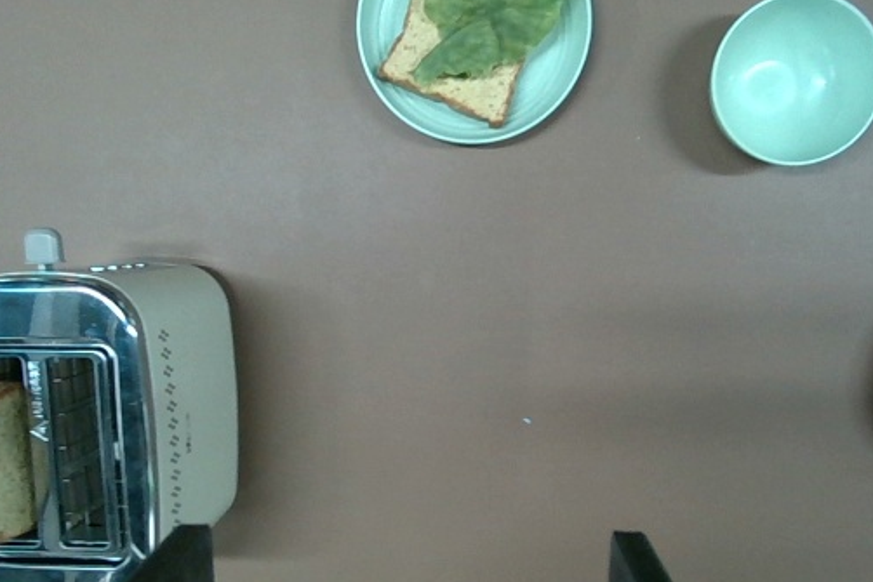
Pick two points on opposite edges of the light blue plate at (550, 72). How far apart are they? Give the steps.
Real span ~ 19.9 cm
Opposite edges: (357, 22), (592, 22)
Span in pixels = 592 - 357 = 235 px
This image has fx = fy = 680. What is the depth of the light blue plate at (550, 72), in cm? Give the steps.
Distance = focal length * real span / span in pixels = 680 * 19.9 / 235 = 57.6 cm
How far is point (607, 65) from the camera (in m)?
0.58
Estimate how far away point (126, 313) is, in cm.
45.5
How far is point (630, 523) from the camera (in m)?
0.63
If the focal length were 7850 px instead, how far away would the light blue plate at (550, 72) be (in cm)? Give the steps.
Distance = focal length * real span / span in pixels = 7850 * 19.9 / 235 = 664.7 cm
